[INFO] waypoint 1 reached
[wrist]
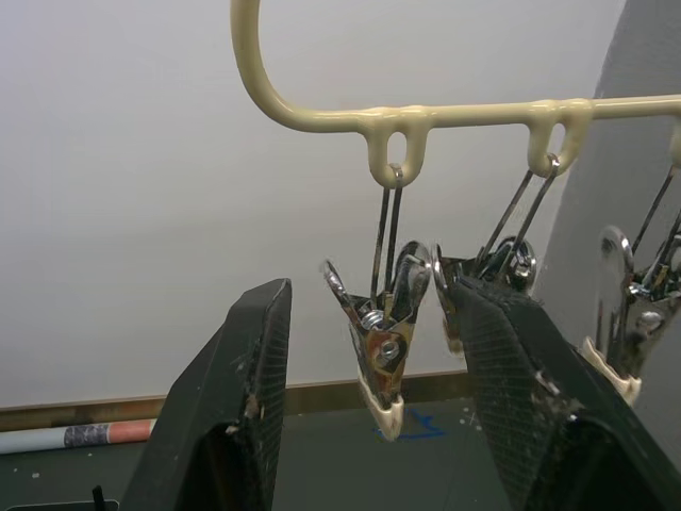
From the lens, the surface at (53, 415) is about 93.4 centimetres away.
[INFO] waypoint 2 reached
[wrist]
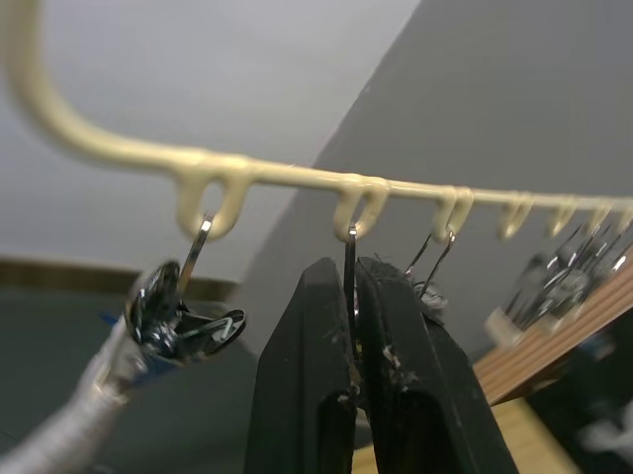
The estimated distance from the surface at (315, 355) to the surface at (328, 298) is 1.4 centimetres.
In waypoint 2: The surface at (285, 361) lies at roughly 6.6 centimetres from the camera.
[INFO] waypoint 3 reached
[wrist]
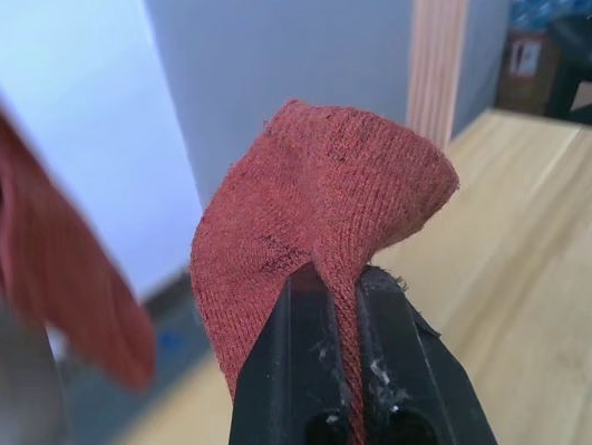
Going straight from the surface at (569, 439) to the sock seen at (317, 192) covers 20.4 centimetres.
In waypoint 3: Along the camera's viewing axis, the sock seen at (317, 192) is 9.8 centimetres out.
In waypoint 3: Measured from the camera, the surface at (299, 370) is 6.1 centimetres away.
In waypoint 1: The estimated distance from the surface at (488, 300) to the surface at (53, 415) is 113.9 centimetres.
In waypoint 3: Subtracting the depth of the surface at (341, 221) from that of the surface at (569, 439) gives 11.8 centimetres.
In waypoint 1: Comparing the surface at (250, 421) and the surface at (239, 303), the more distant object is the surface at (239, 303).
